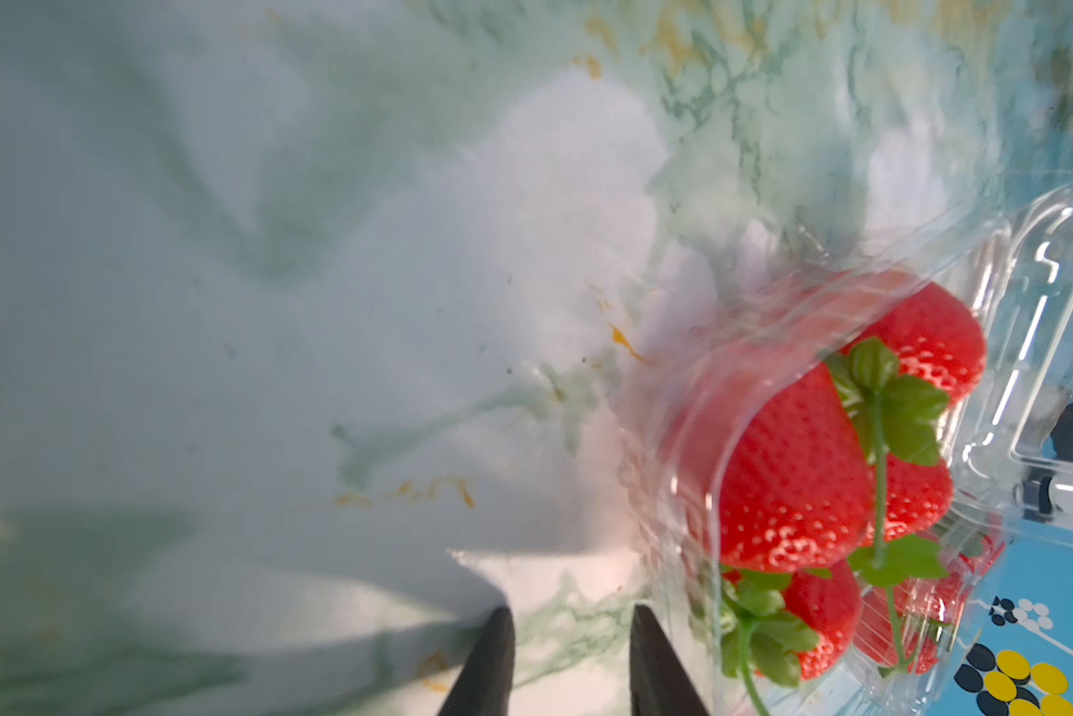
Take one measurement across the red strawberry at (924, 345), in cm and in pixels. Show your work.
Real span ≈ 2.3 cm
Opposite edges: (908, 374), (954, 297)
Apparent span = sqrt((954 - 908)^2 + (374 - 297)^2) = 90 px
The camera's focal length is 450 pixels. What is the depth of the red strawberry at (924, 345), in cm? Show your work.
Depth = focal length * real span / apparent span = 450 * 2.3 / 90 = 11.5 cm
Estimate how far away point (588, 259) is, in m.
0.079
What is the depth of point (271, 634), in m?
0.069
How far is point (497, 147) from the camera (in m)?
0.064
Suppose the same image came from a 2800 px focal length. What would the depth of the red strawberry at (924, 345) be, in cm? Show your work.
Depth = focal length * real span / apparent span = 2800 * 2.3 / 90 = 71.6 cm
